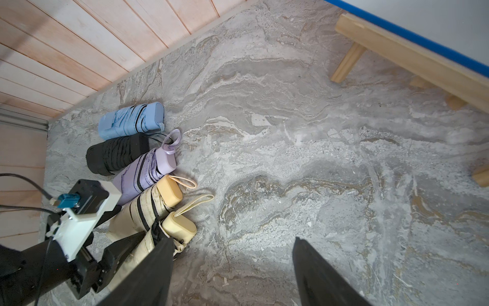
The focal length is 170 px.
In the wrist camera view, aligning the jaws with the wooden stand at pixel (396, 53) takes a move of 15.0 cm to the right and 9.3 cm up.
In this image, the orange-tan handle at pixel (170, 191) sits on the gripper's left.
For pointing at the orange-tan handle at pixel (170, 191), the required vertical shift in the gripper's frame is down.
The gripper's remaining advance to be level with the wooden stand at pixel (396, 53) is 11.9 cm.
